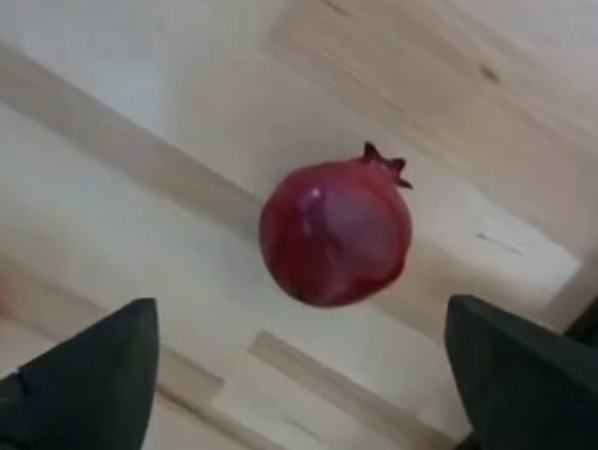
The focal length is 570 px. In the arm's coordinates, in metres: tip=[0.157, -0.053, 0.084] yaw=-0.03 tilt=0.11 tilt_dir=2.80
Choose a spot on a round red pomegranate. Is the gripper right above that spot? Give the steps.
Round red pomegranate: at (333, 225)
Going straight down, the gripper lands at: (320, 238)
Offset right in the picture ≈ 0.003 m
Offset up in the picture ≈ 0.004 m
Picture right, in the arm's axes = (cos(yaw), sin(yaw)) = (cos(-0.03), sin(-0.03)) = (1.000, -0.030)
Picture up, in the arm's axes = (-sin(yaw), cos(yaw)) = (0.030, 1.000)
Move = offset right · picture right + offset up · picture up = 0.003 · (1.000, -0.030) + 0.004 · (0.030, 1.000) = (0.003, 0.004) m
Target = tip + move = (0.157, -0.053) + (0.003, 0.004) = (0.160, -0.049) m
Distance to move = √(0.003² + 0.004²) = 0.005 m
Lined up (within 0.02 m)? 0.005 < 0.02, so yes
